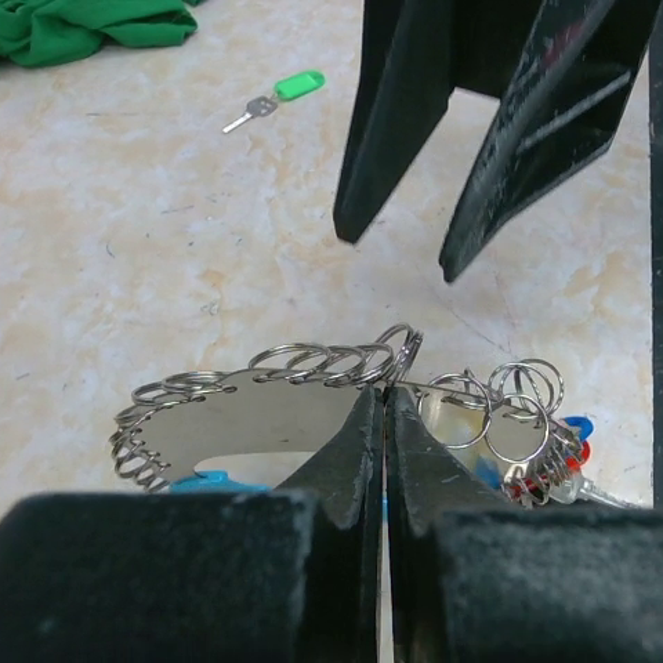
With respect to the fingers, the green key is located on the left.
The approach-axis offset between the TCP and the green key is thirty-nine centimetres.
